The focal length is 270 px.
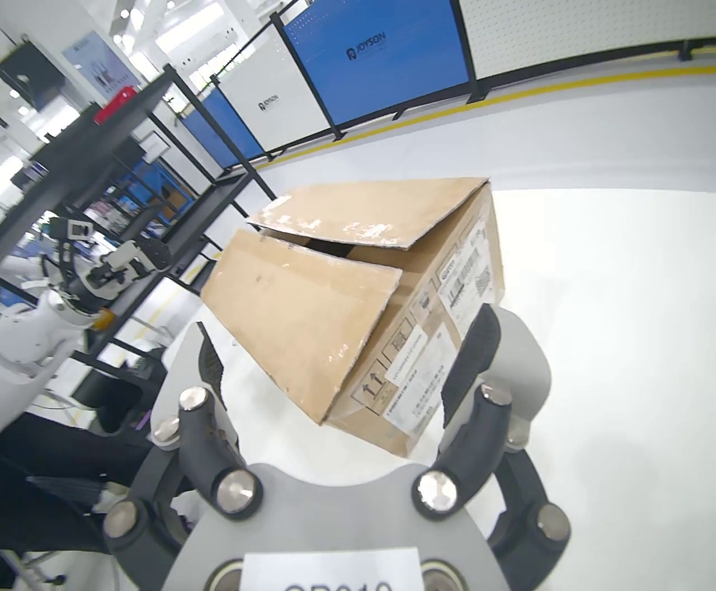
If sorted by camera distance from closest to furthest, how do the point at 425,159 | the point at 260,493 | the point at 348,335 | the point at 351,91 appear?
1. the point at 260,493
2. the point at 348,335
3. the point at 425,159
4. the point at 351,91

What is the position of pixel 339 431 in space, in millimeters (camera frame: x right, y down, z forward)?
(-18, 185, 339)

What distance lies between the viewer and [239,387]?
48.5 cm

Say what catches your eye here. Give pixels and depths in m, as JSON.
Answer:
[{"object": "box", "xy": [314, 296], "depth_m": 0.239}]

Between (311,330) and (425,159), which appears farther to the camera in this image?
(425,159)

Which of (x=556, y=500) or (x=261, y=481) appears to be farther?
(x=556, y=500)

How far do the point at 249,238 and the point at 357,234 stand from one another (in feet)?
0.652

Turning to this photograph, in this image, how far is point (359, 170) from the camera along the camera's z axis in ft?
7.171

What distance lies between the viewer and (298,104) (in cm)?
278.6

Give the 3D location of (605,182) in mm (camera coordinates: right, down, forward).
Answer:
(1050, -428, 1065)

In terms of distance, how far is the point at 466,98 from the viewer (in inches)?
83.43

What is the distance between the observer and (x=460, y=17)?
167.4 cm

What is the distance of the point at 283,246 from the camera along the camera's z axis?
0.304 m

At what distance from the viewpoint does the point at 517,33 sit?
161.3cm

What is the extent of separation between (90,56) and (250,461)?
449.7cm

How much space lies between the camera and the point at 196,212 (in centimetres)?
100.7

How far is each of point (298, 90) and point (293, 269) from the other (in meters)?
3.092

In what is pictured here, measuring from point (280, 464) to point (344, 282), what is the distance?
0.941 feet
